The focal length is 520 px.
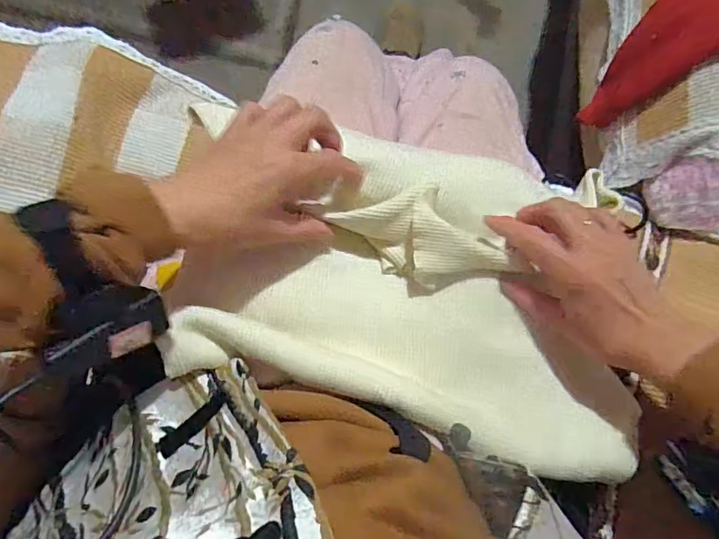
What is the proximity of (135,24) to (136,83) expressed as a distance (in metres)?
0.636

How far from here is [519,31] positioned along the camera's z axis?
1.020 m

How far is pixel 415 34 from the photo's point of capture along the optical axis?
3.028ft

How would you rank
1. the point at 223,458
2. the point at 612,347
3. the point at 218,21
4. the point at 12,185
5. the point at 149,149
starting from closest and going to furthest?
the point at 223,458 < the point at 612,347 < the point at 12,185 < the point at 149,149 < the point at 218,21

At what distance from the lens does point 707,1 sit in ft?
1.592

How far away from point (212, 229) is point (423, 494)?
19.7cm

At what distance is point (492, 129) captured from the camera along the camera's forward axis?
1.573 feet

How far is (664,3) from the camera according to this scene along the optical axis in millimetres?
514

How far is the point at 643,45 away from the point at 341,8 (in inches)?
25.56

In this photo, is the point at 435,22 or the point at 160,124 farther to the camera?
the point at 435,22

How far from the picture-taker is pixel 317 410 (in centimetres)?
32.6

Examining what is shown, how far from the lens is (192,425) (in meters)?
0.333

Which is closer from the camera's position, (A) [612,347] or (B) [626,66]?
(A) [612,347]

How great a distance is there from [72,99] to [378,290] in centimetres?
31.6

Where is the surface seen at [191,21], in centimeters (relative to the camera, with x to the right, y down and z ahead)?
(-32.9, -48.5, 101.9)

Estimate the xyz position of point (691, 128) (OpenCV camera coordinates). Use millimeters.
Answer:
(295, -125, 463)

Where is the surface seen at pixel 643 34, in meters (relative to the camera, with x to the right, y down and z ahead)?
(0.285, -0.235, 0.523)

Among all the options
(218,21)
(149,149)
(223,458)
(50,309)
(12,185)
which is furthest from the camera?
(218,21)

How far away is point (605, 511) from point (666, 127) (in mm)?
348

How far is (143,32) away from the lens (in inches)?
40.37

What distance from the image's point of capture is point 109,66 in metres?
0.486

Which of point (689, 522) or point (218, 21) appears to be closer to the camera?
point (689, 522)

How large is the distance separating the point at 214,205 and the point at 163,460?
16.1cm
